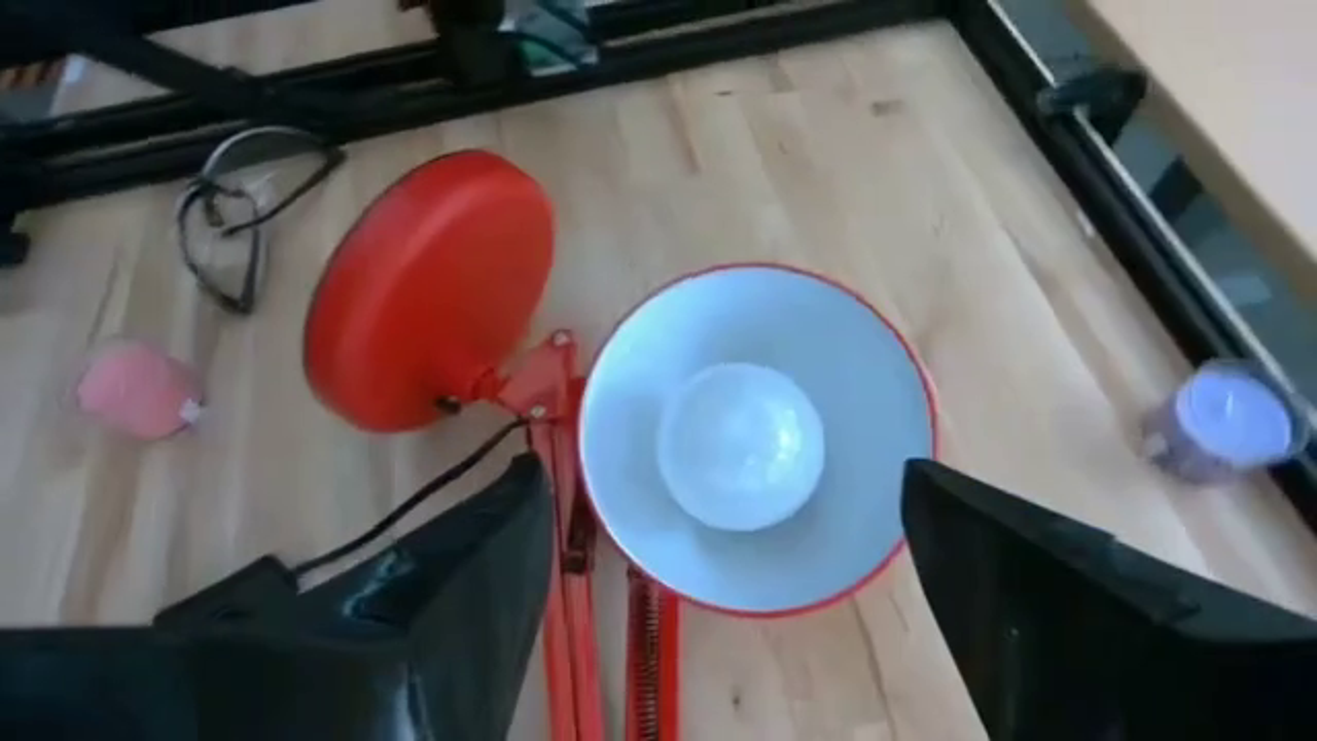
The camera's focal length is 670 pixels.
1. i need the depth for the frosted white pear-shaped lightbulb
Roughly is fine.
22 cm
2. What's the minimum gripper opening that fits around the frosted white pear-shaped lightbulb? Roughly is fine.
6 cm
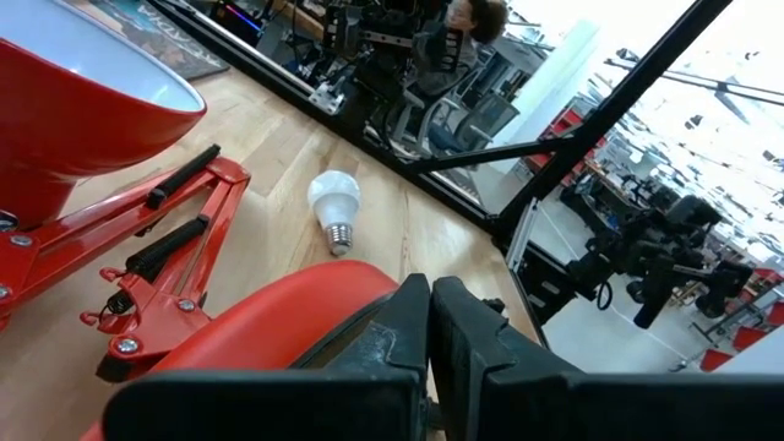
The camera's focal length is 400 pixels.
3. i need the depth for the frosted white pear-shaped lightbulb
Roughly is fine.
42 cm
